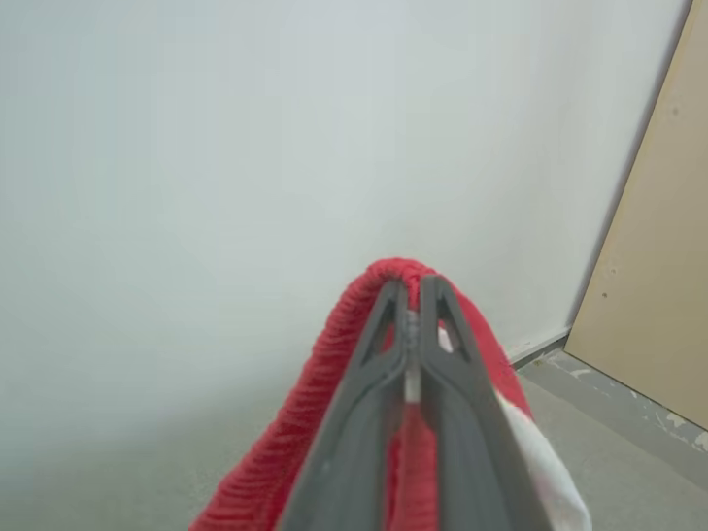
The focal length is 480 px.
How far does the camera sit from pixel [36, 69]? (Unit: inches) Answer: 14.9 inches.
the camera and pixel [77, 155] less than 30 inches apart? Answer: Yes.
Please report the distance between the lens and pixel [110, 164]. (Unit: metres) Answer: 0.437 metres.
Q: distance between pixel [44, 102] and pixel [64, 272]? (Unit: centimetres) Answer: 14.6 centimetres.
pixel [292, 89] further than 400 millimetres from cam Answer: Yes.
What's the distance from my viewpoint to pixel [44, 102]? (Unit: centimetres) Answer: 38.9 centimetres.
